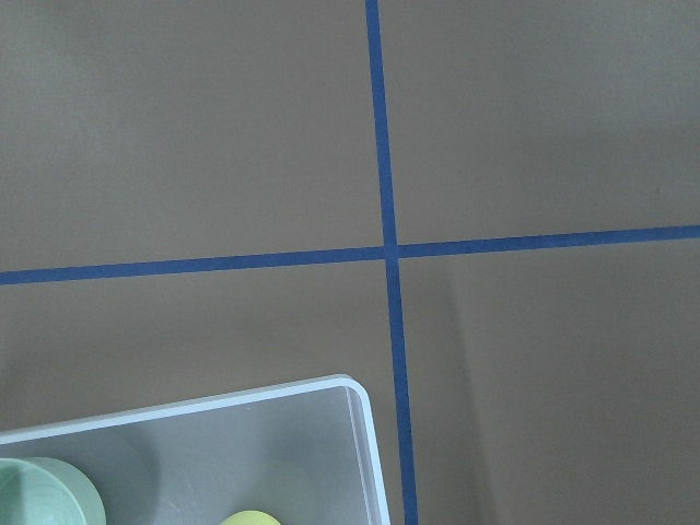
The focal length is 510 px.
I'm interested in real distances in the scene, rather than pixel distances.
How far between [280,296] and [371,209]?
9.6 cm

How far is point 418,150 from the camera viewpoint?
39.3 centimetres

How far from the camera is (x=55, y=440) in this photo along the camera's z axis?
0.378 m

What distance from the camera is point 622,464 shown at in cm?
36.7

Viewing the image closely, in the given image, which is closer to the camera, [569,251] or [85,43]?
[569,251]

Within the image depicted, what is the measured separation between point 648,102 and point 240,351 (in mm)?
366

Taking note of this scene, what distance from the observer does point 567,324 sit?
1.237 ft

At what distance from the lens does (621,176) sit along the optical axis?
0.386 m

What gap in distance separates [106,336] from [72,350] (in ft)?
0.092

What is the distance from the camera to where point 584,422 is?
0.370 m

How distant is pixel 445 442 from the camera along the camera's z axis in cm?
37.2

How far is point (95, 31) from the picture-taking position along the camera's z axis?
40.8 cm

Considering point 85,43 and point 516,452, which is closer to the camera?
point 516,452

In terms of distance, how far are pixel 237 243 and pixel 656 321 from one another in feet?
1.045

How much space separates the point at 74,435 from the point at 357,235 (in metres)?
0.258

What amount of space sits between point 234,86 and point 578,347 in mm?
329

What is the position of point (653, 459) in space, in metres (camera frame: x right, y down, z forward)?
(0.219, 0.141, 0.367)

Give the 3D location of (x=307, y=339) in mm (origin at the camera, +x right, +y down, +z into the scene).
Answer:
(-32, 56, 382)

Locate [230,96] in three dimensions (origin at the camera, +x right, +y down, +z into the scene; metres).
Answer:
(-0.095, -0.133, 0.400)

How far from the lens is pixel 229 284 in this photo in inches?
15.23

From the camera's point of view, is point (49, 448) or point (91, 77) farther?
point (91, 77)
